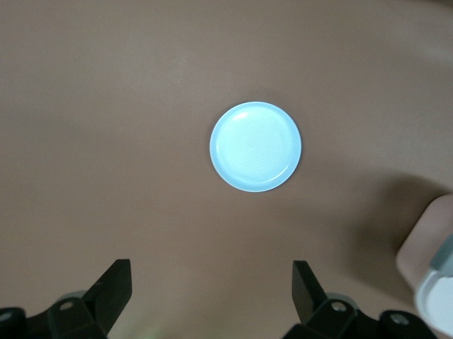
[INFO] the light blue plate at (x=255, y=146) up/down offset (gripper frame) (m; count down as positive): -0.080
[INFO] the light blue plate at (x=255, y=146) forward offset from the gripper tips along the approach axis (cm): 41.9
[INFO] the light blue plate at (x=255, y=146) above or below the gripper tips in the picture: above
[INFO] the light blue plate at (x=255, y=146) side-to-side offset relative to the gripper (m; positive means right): 0.066
